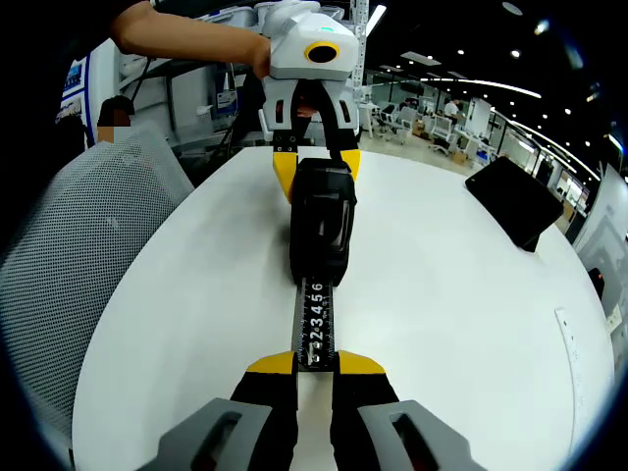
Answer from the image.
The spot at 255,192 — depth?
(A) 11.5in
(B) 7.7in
A
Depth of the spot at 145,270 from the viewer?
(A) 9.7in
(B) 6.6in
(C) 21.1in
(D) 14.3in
B
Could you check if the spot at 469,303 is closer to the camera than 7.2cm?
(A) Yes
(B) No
B
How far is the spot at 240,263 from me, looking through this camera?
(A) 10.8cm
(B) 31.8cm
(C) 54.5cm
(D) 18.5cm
D
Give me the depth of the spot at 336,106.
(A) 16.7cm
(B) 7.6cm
A
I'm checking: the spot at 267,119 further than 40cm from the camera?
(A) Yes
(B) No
B
